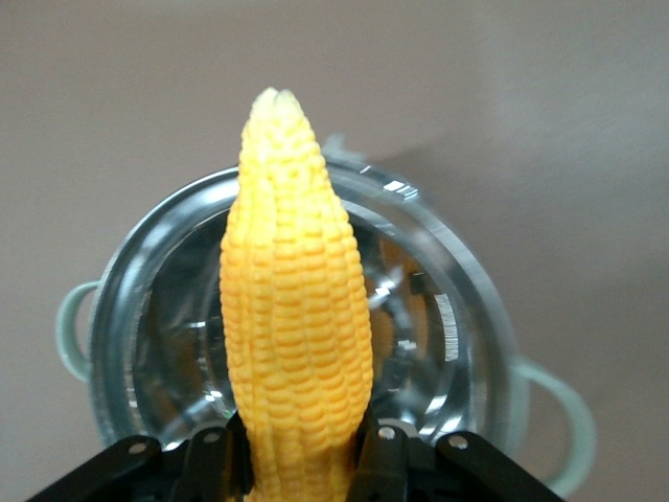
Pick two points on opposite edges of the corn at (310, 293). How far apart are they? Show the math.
Physical span ≈ 4.3 cm
Opposite edges: (222, 303), (364, 288)
Apparent span = √((364 - 222)² + (303 - 288)²) = 143 px
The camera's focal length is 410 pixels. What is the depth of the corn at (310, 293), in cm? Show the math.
Depth = focal length · physical span / apparent span = 410 · 4.3 / 143 = 12.3 cm
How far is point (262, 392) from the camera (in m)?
0.12
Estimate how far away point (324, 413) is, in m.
0.12
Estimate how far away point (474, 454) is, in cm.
10.4
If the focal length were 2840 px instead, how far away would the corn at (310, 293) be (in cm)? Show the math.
Depth = focal length · physical span / apparent span = 2840 · 4.3 / 143 = 85.4 cm
